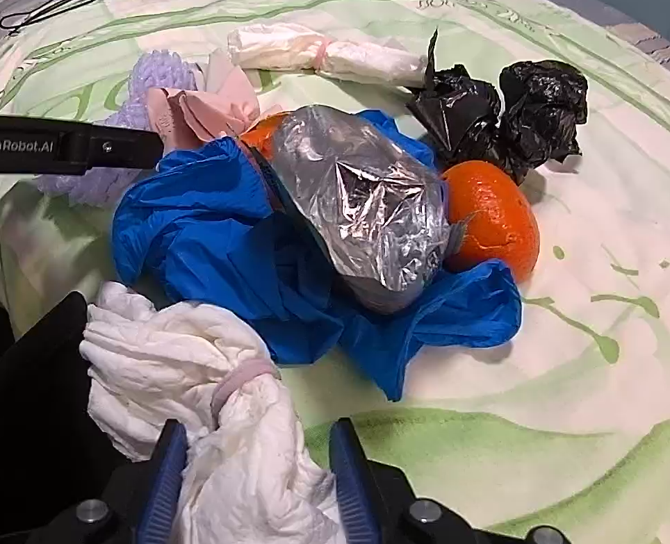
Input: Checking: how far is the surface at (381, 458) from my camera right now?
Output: Around 0.123 meters
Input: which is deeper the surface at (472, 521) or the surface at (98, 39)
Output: The surface at (98, 39)
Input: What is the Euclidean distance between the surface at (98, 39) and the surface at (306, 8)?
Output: Around 0.224 meters
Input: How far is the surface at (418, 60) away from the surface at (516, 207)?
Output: Around 0.128 meters
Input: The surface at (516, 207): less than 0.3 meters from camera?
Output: Yes
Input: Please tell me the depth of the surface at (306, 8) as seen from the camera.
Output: Around 0.413 meters
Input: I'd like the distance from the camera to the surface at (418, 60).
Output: Around 0.241 meters
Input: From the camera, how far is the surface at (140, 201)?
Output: Around 0.134 meters
